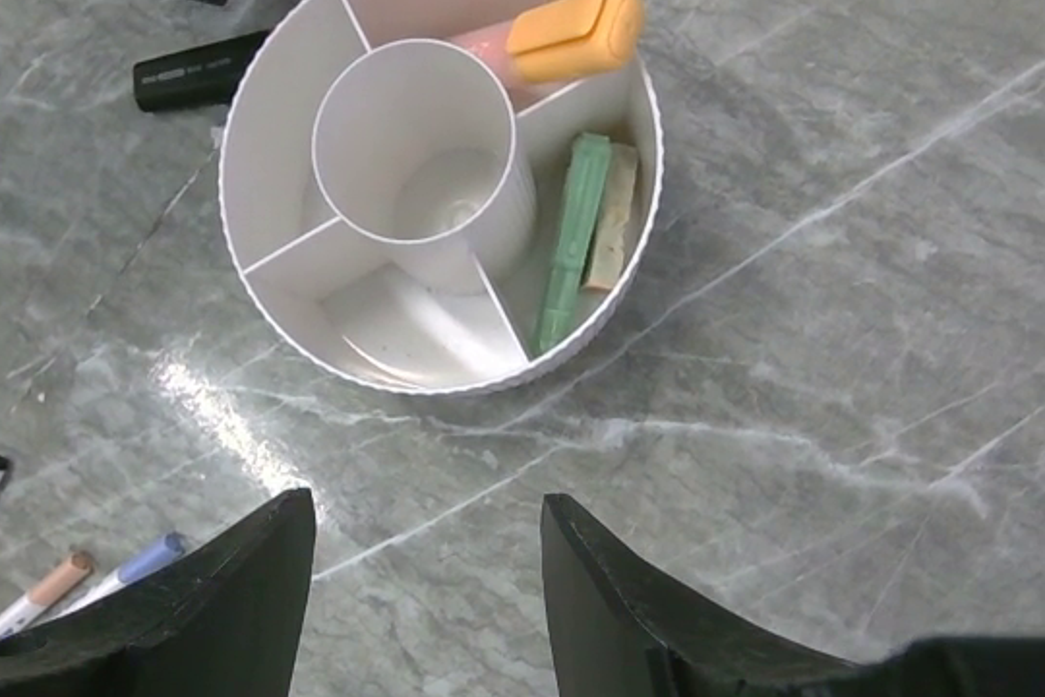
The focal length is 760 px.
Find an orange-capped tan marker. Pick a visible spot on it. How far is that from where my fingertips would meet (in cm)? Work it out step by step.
Where the fingertips would meet: at (422, 509), depth ≈ 14.9 cm
Orange-capped tan marker: at (579, 35), depth ≈ 22.4 cm
Ahead = object depth - fingertip depth = 22.4 - 14.9 = 7.5 cm
Right of the fingertips ≈ 4.4 cm
Down from the fingertips ≈ -13.1 cm
Straight-line distance = √(ahead² + right² + down²) = √(7.5² + 4.4² + (-13.1)²) = 15.7 cm
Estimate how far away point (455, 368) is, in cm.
32.4
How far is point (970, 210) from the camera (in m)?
0.304
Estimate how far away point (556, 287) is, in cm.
28.6
